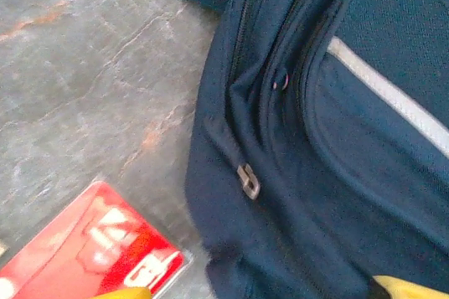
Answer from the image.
Annotating this image, I draw a line starting at the red packet near 99,249 and ending at the gripper. Does it head right or left?

Right.

If I push the bag near 357,154 from its left side, will it move toward the centre or away from the centre of the photo?

Away from the centre.

